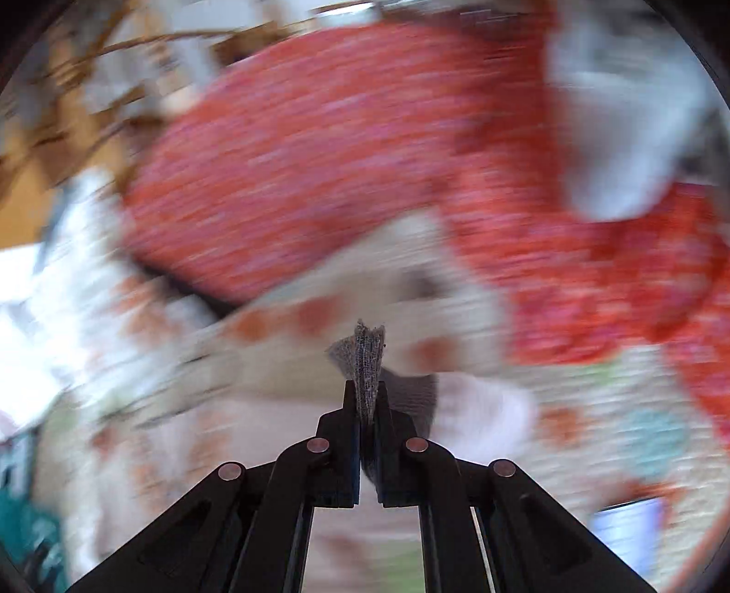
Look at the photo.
How far does the surface at (184, 144) sit from the surface at (215, 94) in mm?
Answer:
The actual distance between the surface at (215, 94) and the surface at (184, 144) is close to 89 millimetres.
How far is the surface at (246, 449) from me, looking through this camera in mm?
Answer:
From the lens, the surface at (246, 449) is about 274 millimetres away.
which is deeper the surface at (248, 420) or the surface at (554, 381)
Answer:
Of the surface at (248, 420) and the surface at (554, 381), the more distant from the viewpoint is the surface at (248, 420).
What's the depth to the surface at (215, 94) in mm?
Answer:
The surface at (215, 94) lies at roughly 294 millimetres from the camera.
Let me know the depth of the surface at (228, 89). Give it in mm.
Answer:
The camera sees the surface at (228, 89) at a depth of 296 millimetres.
What's the depth to the surface at (300, 127) in mm?
Answer:
The surface at (300, 127) lies at roughly 366 millimetres from the camera.
